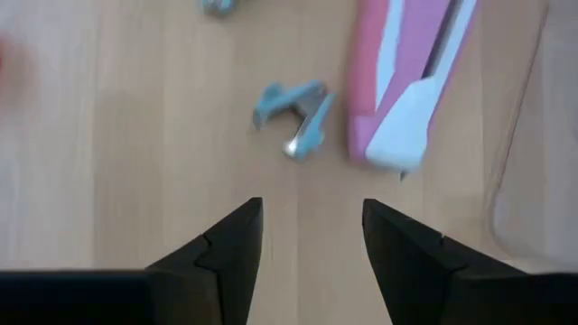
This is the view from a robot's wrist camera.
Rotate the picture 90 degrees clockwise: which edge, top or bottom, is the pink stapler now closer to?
bottom
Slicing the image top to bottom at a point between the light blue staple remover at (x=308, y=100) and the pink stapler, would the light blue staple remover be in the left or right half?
left
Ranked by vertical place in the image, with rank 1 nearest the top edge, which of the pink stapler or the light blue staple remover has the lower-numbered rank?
the pink stapler
